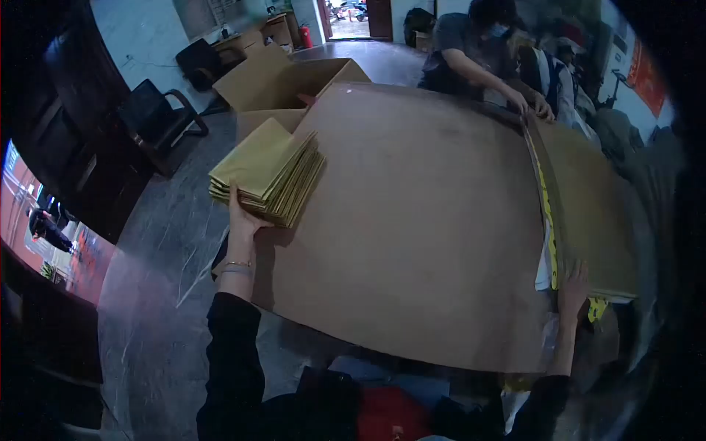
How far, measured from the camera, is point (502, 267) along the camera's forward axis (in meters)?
0.441

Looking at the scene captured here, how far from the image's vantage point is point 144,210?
146.0cm

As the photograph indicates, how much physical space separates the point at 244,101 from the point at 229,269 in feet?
3.156

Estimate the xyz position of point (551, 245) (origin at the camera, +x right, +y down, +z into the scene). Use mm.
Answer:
(529, 55, 399)

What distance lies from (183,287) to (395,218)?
4.220ft

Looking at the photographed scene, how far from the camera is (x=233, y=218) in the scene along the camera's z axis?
415mm

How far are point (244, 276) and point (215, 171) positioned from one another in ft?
0.855

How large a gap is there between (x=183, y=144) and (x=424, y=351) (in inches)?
102.46

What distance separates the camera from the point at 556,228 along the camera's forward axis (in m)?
0.405

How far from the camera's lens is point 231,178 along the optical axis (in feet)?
1.472

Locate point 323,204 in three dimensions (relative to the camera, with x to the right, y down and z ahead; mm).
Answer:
(-55, -49, 546)

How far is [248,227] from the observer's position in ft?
1.389

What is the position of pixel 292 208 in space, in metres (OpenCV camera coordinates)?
(-0.133, -0.040, 0.545)

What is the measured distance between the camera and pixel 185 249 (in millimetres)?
1227

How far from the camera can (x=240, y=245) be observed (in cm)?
40.0

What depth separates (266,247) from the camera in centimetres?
53.1
